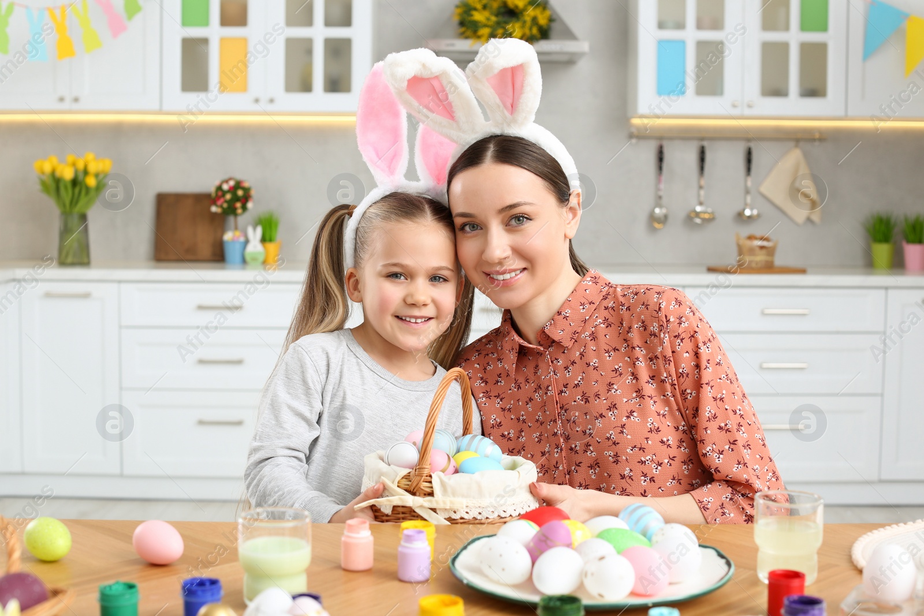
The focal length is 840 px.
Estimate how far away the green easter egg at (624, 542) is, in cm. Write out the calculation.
Edges: (596, 535), (651, 544)
Real size ≈ 5.9 cm
Apparent size = √((651 − 596)² + (544 − 535)²) = 56 px
Distance from the camera = focal length × real size / apparent size = 840 × 5.9 / 56 = 88.5 cm
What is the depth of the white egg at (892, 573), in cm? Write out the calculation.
Edges: (889, 543), (889, 603)
Real size ≈ 6.0 cm
Apparent size = 603 − 543 = 60 px
Distance from the camera = focal length × real size / apparent size = 840 × 6.0 / 60 = 84.0 cm
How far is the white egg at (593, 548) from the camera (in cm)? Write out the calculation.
Edges: (578, 554), (611, 544)
Real size ≈ 3.5 cm
Apparent size = √((611 − 578)² + (554 − 544)²) = 34 px
Distance from the camera = focal length × real size / apparent size = 840 × 3.5 / 34 = 86.5 cm
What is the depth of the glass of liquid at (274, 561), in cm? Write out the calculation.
Edges: (247, 511), (247, 604)
Real size ≈ 9.6 cm
Apparent size = 604 − 511 = 93 px
Distance from the camera = focal length × real size / apparent size = 840 × 9.6 / 93 = 86.7 cm
